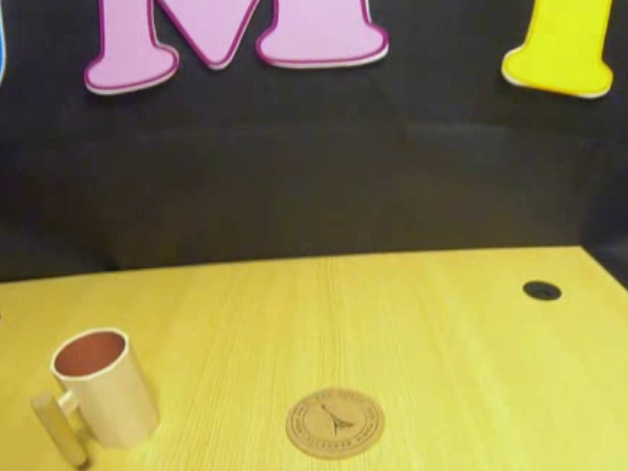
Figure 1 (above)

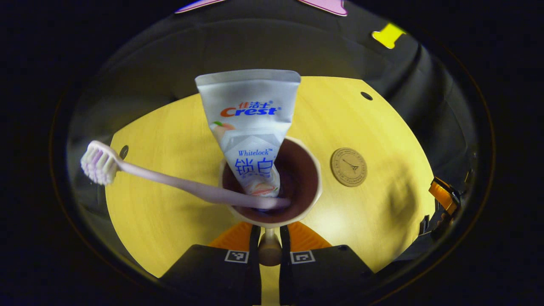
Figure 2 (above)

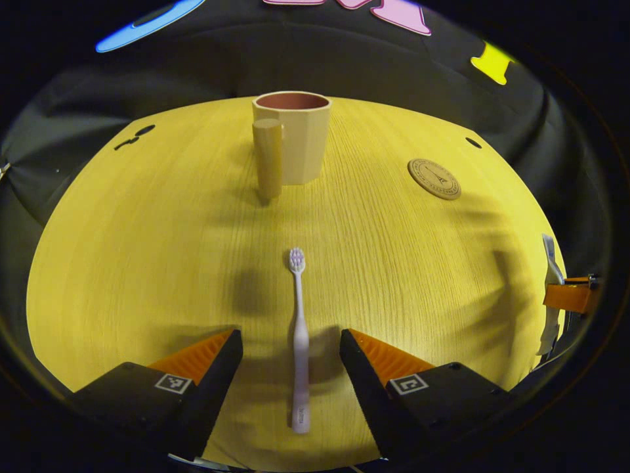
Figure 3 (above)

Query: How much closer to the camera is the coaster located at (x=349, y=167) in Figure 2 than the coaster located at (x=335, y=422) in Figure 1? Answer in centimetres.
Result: 15.0
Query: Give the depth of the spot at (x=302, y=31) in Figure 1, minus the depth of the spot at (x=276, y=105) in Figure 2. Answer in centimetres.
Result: 44.2
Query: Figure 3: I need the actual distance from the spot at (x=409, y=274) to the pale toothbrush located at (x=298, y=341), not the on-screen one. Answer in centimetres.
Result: 11.9
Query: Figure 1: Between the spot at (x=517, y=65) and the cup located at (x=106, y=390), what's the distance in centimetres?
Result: 61.8
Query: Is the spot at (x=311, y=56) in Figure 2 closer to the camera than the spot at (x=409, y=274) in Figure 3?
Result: nope
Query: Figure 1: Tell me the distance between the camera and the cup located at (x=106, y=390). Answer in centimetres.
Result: 34.1
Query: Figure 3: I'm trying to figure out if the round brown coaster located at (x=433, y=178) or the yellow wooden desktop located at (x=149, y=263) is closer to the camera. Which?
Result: yellow wooden desktop
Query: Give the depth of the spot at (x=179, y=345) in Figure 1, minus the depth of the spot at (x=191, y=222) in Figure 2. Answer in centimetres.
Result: 35.0
